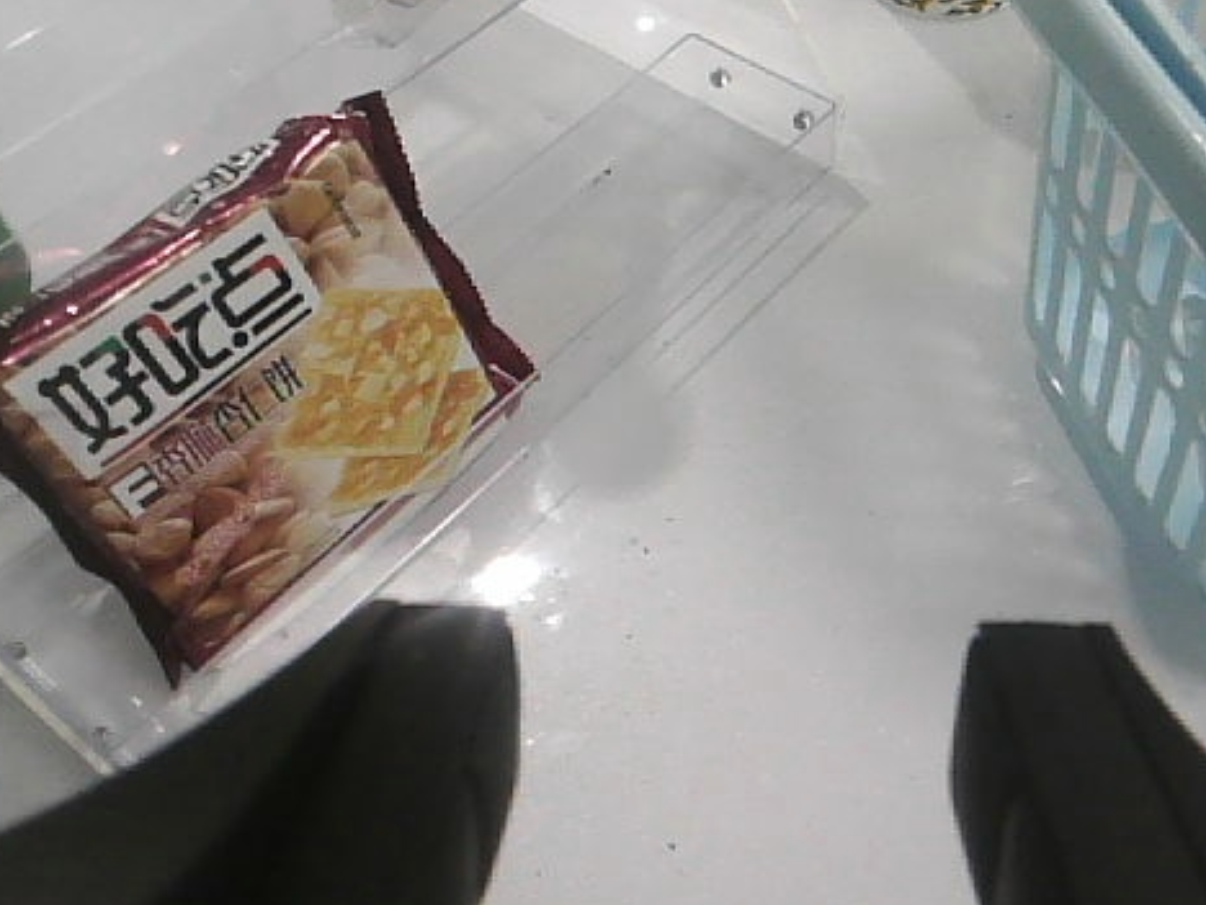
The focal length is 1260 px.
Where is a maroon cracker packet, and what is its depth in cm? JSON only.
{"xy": [277, 362], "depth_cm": 36.1}
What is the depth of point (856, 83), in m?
0.562
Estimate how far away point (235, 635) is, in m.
0.382
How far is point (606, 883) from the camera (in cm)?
35.7
